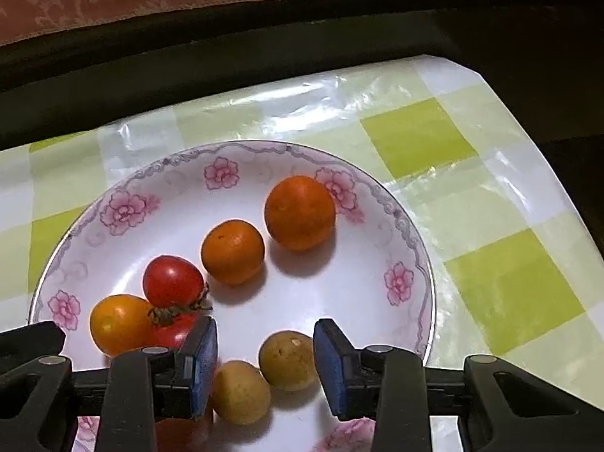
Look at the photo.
If the photo were cut vertically halfway between the small tan round fruit at x=287, y=354 and the dark tomato at x=173, y=281, would the small tan round fruit at x=287, y=354 be on the left or right piece?
right
If this photo were rotated 180 degrees, which would then sit nearer the top edge, the small tan round fruit at x=287, y=354 or the small orange at x=301, y=206?
the small tan round fruit
With pixel x increasing to the right, is the dark tomato at x=173, y=281's x-coordinate minus the image centre's x negative or positive?
negative
